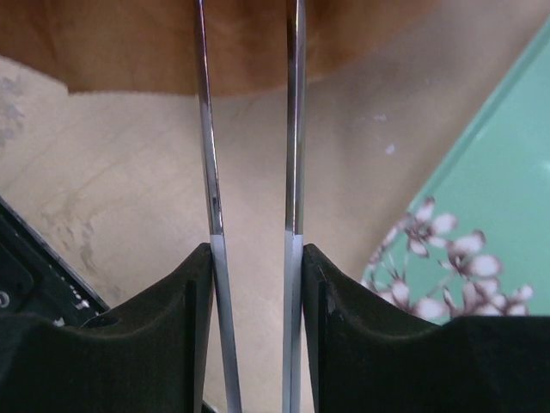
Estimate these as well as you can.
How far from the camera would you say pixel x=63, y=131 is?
28.5 centimeters
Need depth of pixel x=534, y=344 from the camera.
3.4 centimeters
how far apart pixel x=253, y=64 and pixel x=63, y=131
16.0 centimeters
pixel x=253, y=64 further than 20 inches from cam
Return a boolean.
false
